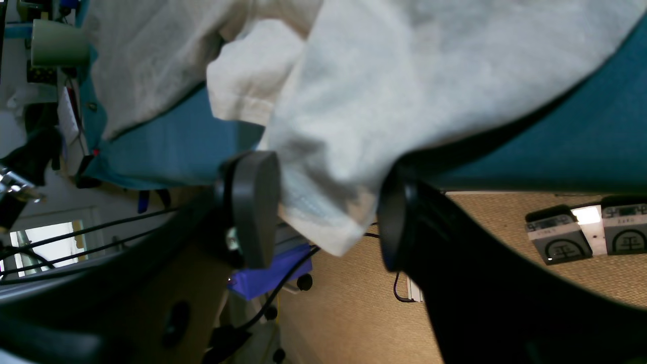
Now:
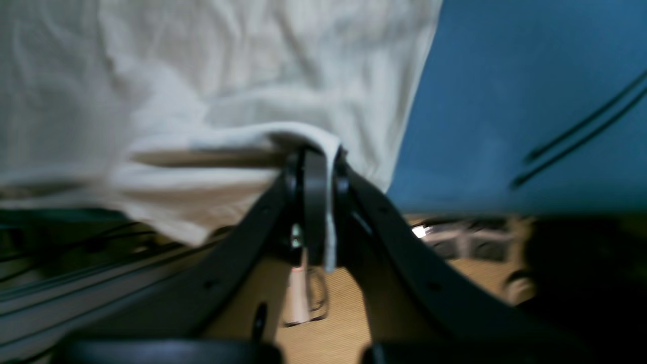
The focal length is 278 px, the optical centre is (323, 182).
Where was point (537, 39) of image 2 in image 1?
out of view
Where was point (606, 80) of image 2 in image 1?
out of view
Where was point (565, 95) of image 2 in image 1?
out of view
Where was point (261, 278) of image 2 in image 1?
on the gripper
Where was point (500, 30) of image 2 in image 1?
out of view
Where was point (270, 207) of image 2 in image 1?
on the gripper
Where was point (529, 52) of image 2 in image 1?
out of view
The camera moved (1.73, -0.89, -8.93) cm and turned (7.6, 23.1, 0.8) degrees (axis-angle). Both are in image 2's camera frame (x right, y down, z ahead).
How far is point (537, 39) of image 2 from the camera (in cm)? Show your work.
Match in image 1: out of view, so can't triangulate
Depth by eye ≈ 15.7 cm
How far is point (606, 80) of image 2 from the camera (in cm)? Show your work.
Match in image 1: out of view, so can't triangulate
Depth by eye ≈ 14.9 cm
